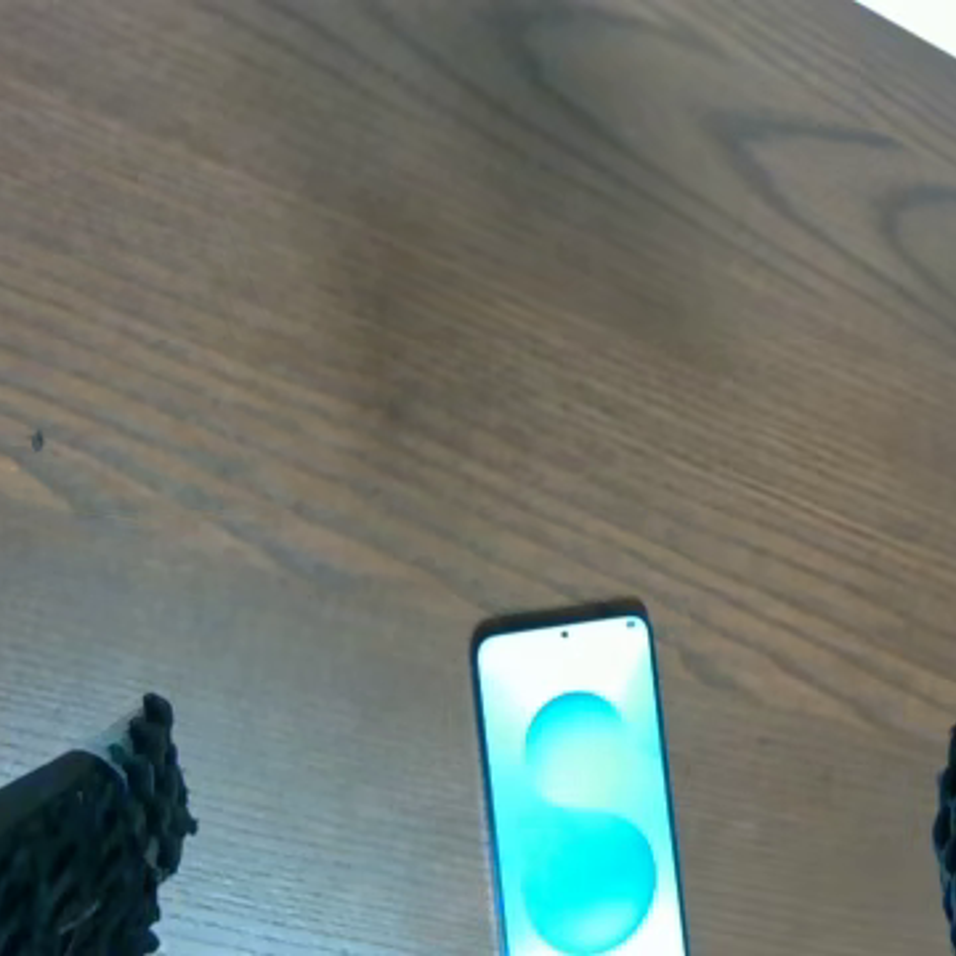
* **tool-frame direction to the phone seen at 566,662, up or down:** down
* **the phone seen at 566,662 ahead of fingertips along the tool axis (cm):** 20
